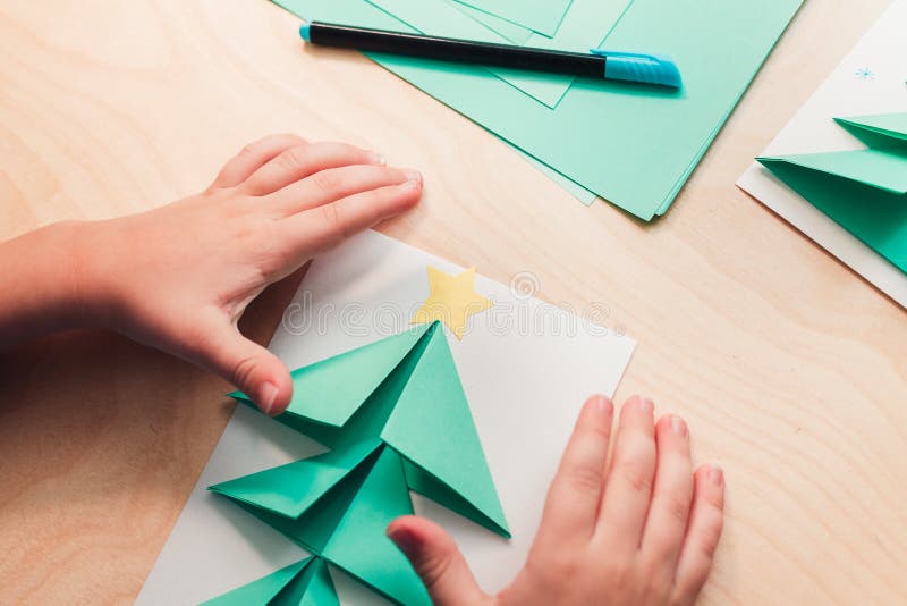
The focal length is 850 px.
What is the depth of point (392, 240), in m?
0.356
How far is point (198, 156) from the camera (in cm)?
36.7
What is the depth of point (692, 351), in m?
0.337
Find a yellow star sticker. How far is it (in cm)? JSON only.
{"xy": [451, 301], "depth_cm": 34.7}
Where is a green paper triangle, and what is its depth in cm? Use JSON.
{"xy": [444, 434], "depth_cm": 32.7}
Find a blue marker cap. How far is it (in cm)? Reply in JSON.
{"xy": [640, 67], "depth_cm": 35.3}
